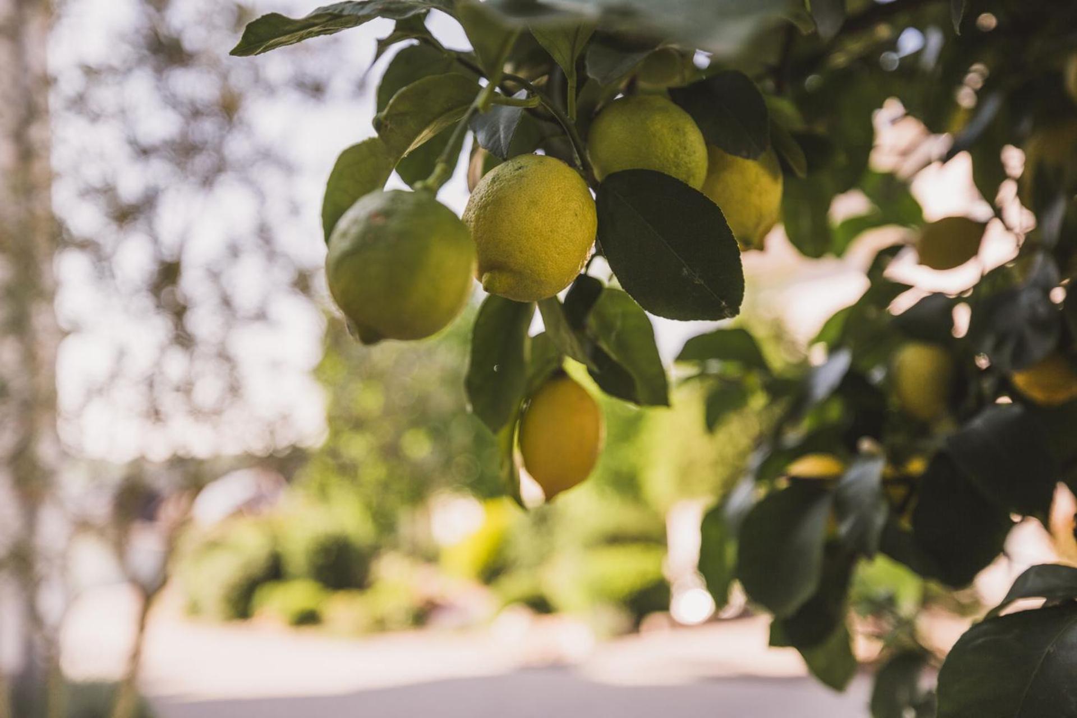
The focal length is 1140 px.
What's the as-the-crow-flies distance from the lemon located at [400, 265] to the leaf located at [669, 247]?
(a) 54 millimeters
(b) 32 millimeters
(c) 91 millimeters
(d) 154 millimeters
d
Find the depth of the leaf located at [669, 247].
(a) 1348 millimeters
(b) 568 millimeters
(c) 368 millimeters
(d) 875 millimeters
b
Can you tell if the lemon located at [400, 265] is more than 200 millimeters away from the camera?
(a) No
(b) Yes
b
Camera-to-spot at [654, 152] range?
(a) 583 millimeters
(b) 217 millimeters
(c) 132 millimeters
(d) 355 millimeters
a
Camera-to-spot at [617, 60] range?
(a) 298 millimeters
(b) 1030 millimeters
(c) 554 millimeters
c
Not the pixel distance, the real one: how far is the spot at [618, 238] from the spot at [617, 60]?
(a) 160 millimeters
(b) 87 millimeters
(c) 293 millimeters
b
